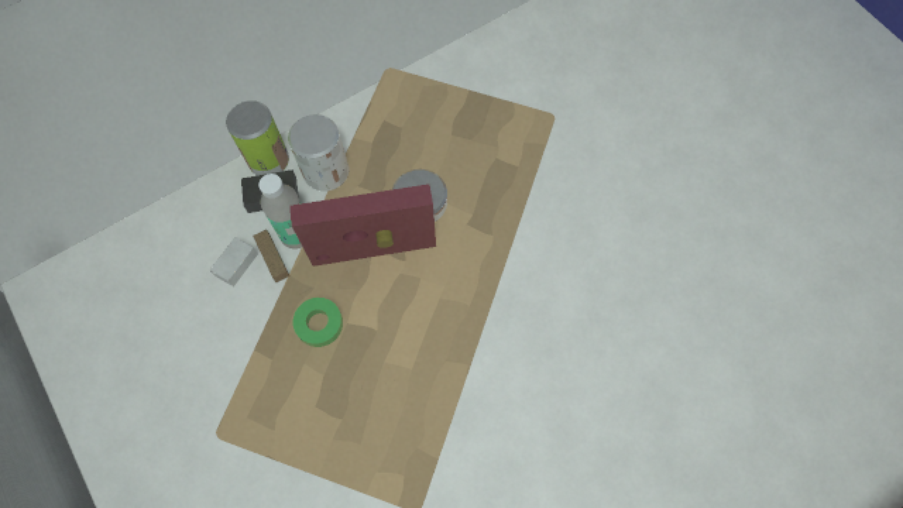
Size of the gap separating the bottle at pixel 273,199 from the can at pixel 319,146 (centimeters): 5.1 cm
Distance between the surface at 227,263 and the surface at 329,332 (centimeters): 18.7 cm
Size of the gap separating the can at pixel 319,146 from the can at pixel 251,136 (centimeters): 2.6 cm
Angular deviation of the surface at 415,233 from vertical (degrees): 0 degrees
